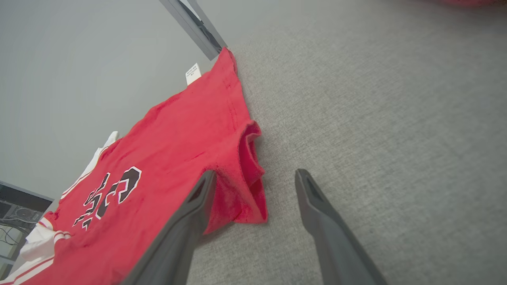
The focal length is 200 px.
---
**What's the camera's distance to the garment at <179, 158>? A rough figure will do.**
~19 cm

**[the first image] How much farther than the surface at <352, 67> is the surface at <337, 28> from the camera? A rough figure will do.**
~4 cm

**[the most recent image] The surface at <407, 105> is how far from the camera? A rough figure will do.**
~10 cm

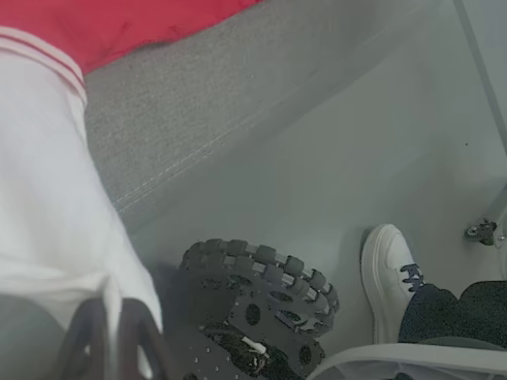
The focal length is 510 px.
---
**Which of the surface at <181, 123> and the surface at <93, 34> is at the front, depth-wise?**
the surface at <93, 34>

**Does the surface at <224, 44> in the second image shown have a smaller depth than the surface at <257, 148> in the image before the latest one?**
no

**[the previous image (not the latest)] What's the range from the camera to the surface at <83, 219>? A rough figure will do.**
~24 cm

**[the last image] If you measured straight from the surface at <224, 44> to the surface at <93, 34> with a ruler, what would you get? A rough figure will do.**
~10 cm

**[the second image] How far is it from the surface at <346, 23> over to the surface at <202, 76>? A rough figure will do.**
~16 cm

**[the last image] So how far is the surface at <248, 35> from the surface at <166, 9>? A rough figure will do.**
~7 cm

